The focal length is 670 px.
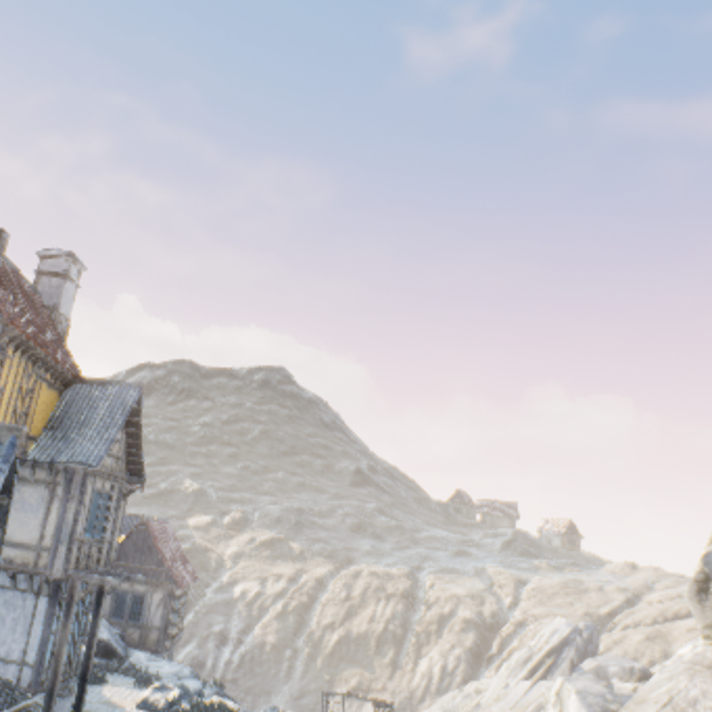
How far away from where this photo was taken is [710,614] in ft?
138

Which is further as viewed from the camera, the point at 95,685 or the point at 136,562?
the point at 136,562

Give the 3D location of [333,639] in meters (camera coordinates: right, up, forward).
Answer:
(-2.78, -24.82, 62.93)

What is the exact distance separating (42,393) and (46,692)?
8.13m

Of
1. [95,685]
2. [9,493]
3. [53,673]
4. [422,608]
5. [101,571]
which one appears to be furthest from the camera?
[422,608]

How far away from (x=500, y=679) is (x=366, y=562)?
100 feet

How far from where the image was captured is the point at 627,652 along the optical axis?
192 ft

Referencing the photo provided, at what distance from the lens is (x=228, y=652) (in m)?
59.0

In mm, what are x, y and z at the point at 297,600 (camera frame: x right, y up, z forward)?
(-6534, -23776, 69102)

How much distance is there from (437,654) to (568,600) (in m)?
17.7

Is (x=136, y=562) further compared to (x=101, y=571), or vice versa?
(x=136, y=562)

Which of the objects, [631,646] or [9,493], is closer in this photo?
[9,493]

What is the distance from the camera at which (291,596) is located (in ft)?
229

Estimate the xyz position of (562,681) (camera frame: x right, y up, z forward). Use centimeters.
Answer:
(1156, -1889, 4433)

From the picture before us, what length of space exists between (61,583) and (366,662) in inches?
1838

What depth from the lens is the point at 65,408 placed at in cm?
2087

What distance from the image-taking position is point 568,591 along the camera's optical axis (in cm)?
7508

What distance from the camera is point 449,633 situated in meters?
64.4

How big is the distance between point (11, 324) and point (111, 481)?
25.7 feet

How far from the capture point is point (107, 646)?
28.5 metres

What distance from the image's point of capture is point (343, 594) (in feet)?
232

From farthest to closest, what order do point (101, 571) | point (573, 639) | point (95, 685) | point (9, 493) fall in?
point (573, 639)
point (95, 685)
point (101, 571)
point (9, 493)

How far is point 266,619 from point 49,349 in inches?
2050
